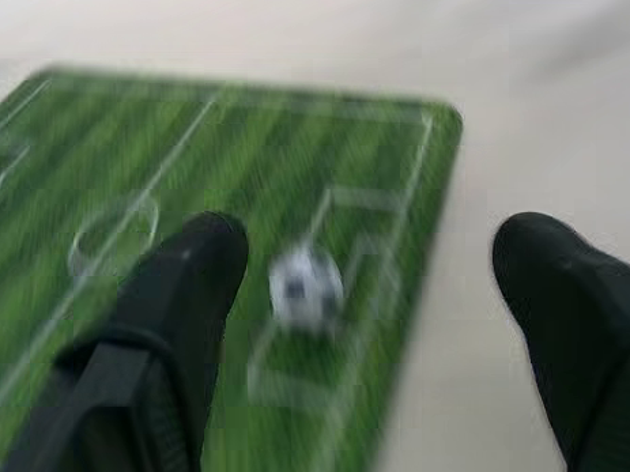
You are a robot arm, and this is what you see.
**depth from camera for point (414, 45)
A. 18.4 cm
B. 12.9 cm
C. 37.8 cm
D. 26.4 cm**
D

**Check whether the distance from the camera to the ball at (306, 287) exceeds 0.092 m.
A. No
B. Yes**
B

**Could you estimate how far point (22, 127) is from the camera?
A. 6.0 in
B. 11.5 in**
B

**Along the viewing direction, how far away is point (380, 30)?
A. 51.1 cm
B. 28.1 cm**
B

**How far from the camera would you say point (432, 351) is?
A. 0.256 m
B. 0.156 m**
B

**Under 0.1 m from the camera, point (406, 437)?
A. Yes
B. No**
B

